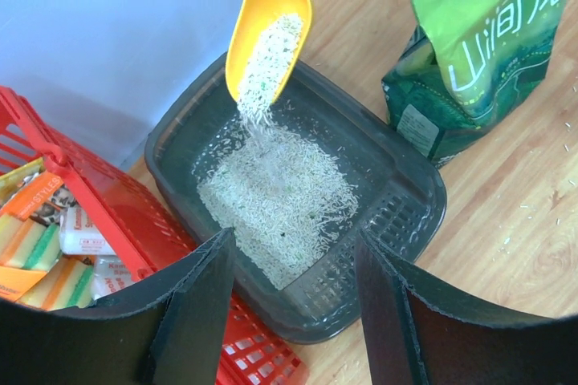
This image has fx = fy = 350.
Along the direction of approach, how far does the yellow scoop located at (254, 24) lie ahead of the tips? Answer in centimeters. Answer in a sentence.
Along the tool axis, the yellow scoop located at (254, 24) sits beyond the tool tip by 21.6 cm.
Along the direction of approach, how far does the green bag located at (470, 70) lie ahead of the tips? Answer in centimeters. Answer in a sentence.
Along the tool axis, the green bag located at (470, 70) sits beyond the tool tip by 17.3 cm.
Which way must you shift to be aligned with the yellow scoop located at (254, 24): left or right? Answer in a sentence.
To bring the tool in line with the yellow scoop located at (254, 24), nudge it left.
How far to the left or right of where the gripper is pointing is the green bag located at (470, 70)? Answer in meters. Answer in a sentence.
Compared with the fingertips, the green bag located at (470, 70) sits off to the side by 0.139 m to the right.
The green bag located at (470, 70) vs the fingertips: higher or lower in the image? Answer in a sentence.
In the image, the green bag located at (470, 70) appears higher than the fingertips.
